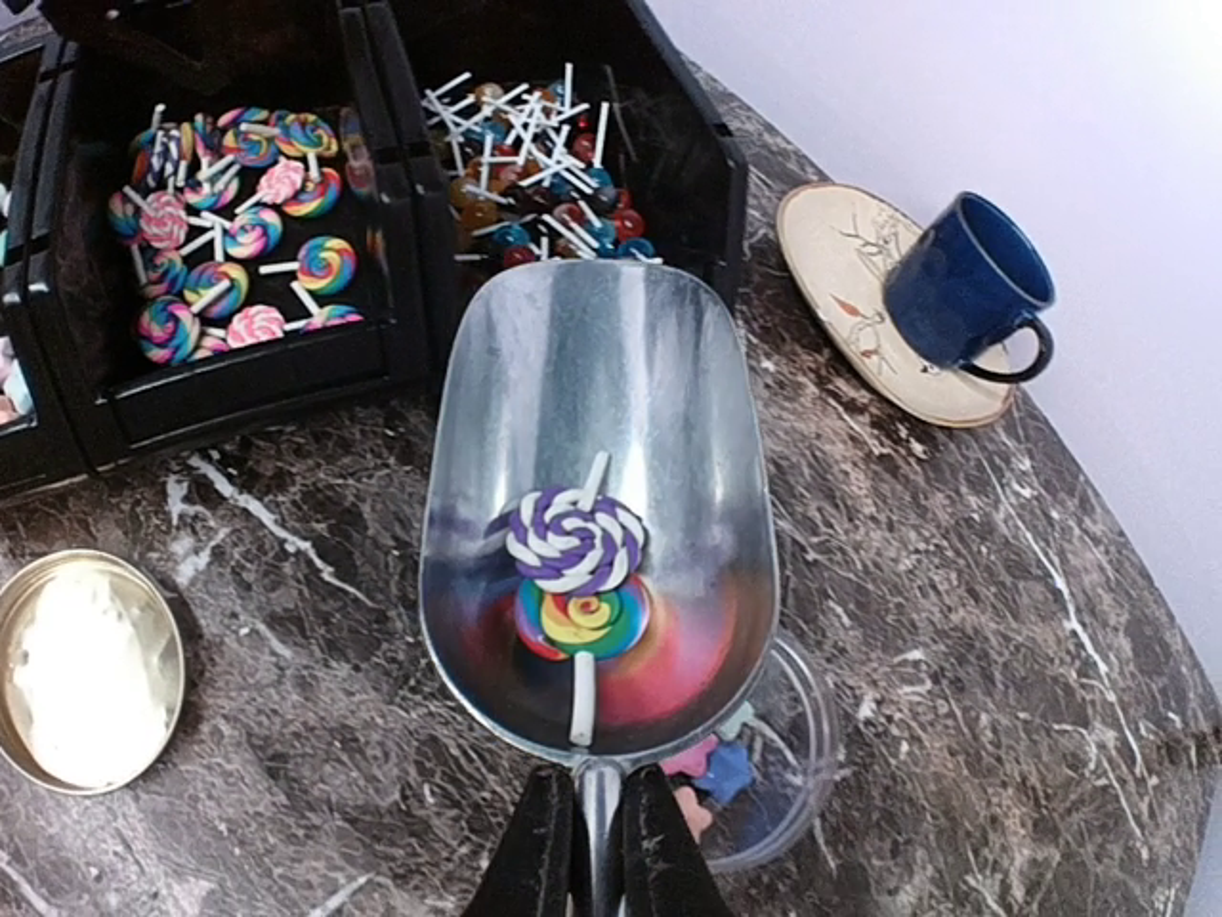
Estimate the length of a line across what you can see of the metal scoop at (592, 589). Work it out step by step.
Physical size ≈ 5.6 cm
Edges: (421, 589), (776, 589)
Size in pixels = 776 - 421 = 355 px
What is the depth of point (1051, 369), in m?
0.439
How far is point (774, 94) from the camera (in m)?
0.497
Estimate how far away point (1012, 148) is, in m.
0.379
